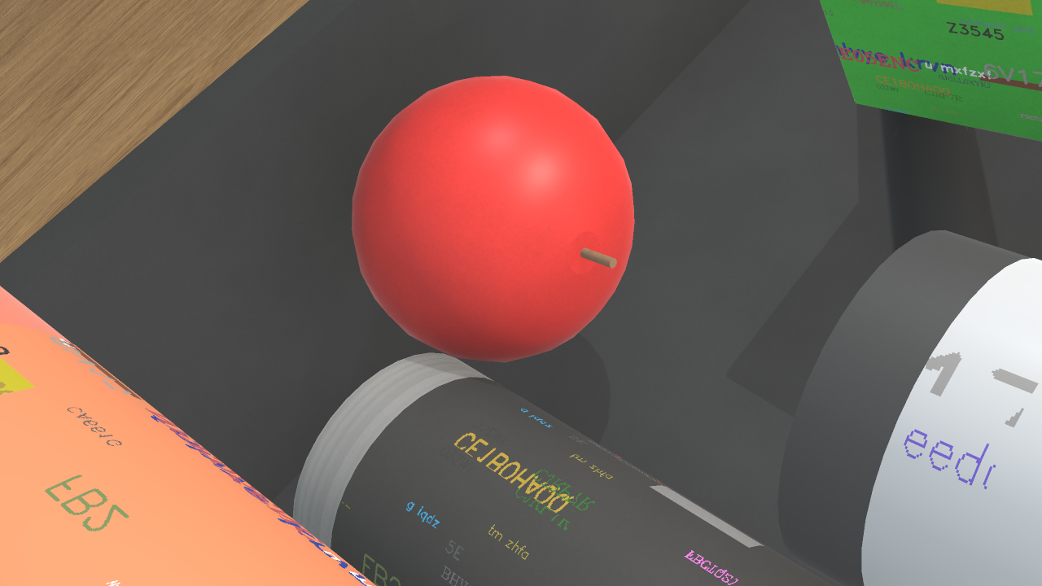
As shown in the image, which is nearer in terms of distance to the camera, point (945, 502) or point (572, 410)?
point (945, 502)

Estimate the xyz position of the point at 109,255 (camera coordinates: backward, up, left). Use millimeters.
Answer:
(-272, 9, 98)

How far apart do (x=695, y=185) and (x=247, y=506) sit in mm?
257

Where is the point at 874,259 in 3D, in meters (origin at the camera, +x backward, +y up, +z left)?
(-0.347, 0.010, -0.108)

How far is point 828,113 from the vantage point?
39.0 cm

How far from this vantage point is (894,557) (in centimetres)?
16.6

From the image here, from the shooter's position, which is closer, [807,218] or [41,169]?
[807,218]

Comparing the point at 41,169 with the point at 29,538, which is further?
the point at 41,169

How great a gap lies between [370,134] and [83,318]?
0.093m

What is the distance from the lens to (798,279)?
0.350m

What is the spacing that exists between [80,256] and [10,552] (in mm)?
146

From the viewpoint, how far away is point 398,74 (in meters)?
0.318

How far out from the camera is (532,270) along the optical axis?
0.276 metres

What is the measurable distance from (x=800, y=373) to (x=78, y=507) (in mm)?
232

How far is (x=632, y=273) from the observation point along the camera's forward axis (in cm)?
36.9

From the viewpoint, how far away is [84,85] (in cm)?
174.5

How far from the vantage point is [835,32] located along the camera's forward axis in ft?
0.946

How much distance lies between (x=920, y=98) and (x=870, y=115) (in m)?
0.097

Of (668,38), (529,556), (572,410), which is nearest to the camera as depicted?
(529,556)

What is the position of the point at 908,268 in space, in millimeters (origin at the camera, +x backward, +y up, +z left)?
(-175, 4, -59)

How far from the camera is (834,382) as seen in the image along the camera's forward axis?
0.557 ft

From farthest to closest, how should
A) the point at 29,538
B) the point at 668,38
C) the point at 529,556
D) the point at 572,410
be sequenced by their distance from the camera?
1. the point at 668,38
2. the point at 572,410
3. the point at 529,556
4. the point at 29,538
